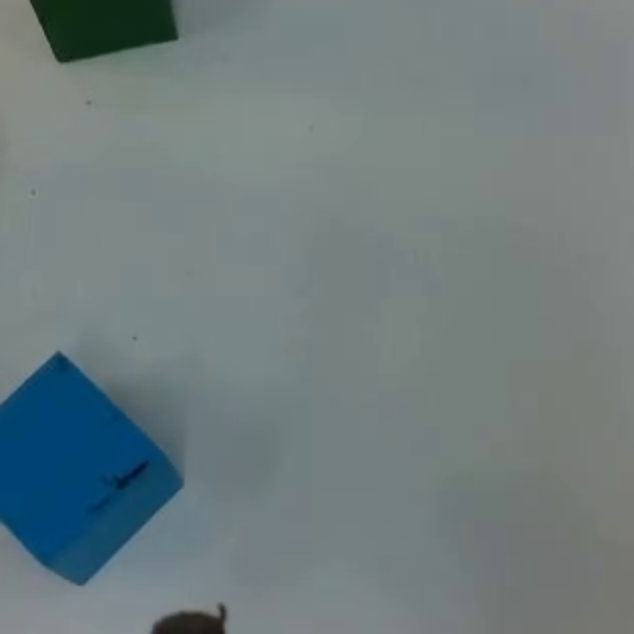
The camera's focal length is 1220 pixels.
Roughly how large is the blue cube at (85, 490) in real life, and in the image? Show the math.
Physical size: about 6.4 cm
Edges: (0, 405), (132, 537)
Apparent size = sqrt((132 - 0)^2 + (537 - 405)^2) = 187 px
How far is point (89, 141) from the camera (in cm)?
46.9
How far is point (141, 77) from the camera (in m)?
0.48
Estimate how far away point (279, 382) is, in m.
0.43
